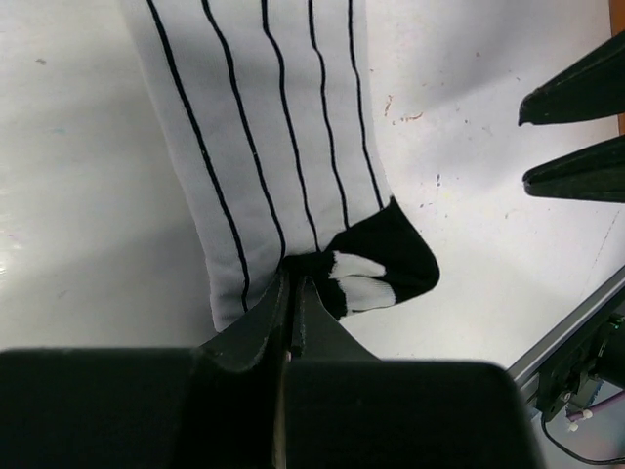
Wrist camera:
- viewer distance to the surface at (560, 354): 34 centimetres.
- viewer distance to the surface at (62, 55): 10 centimetres.
- viewer distance to the surface at (89, 302): 12 centimetres.
- viewer distance to the surface at (53, 248): 11 centimetres.
